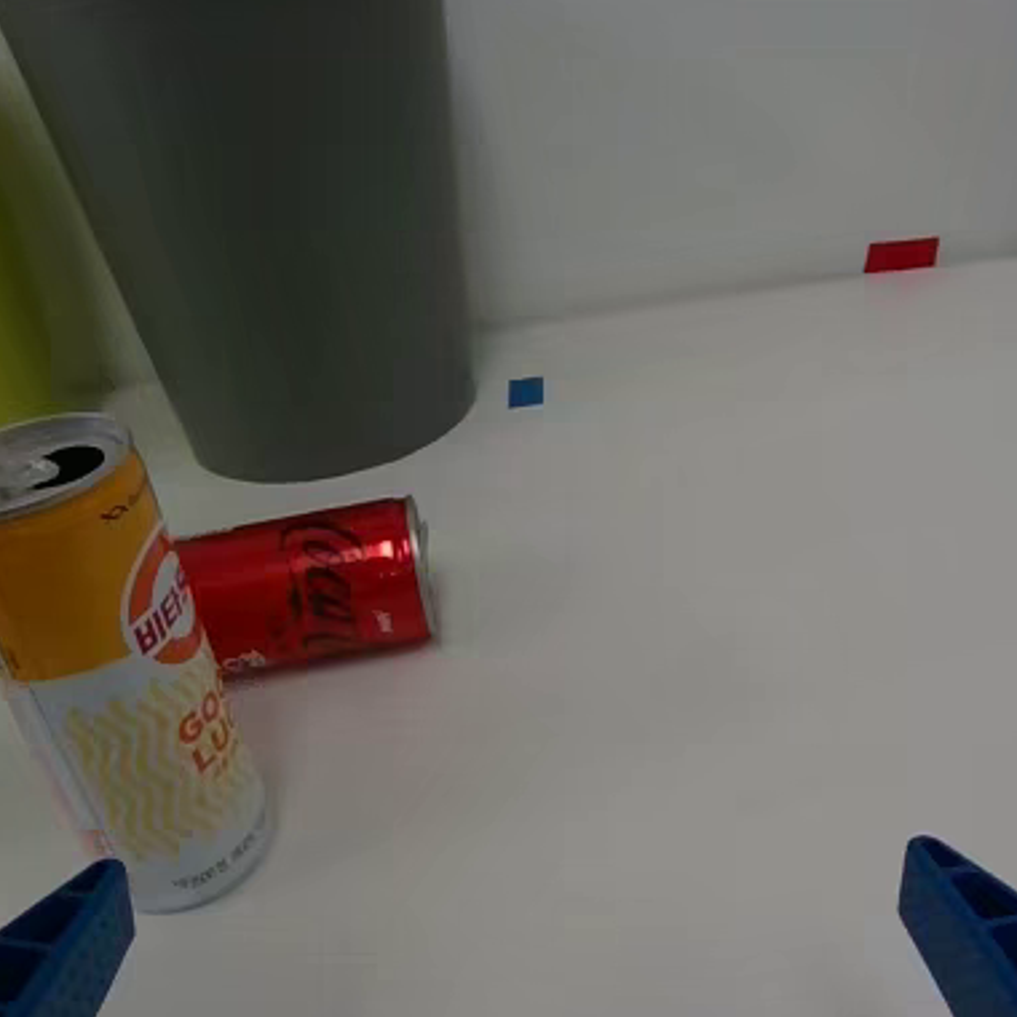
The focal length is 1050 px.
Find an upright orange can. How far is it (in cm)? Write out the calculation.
Pixel: (108, 654)
Opposite edges: (11, 710), (195, 618)
Span in the image = √((195 - 11)² + (710 - 618)²) = 206 px
Actual span ≈ 4.9 cm
Depth = focal length · actual span / span in the image = 1050 · 4.9 / 206 = 25.0 cm
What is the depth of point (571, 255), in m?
0.636
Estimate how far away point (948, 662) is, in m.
0.342
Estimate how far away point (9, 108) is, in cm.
55.9
